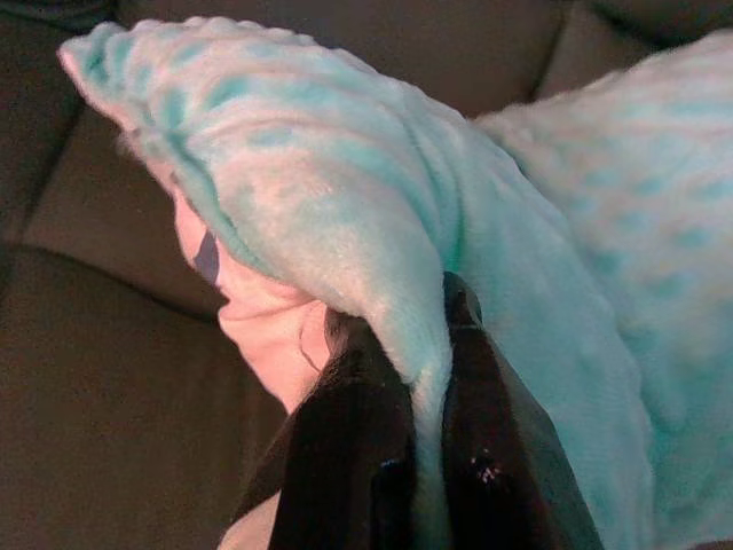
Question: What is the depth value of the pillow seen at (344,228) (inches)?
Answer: 3 inches from the camera.

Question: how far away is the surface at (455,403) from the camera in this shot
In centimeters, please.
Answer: About 6 centimeters from the camera.

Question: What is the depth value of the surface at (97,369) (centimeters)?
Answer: 32 centimeters.

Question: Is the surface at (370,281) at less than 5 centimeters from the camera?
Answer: nope

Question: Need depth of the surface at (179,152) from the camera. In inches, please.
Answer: 4 inches.

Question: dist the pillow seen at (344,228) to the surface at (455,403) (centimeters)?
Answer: About 3 centimeters.

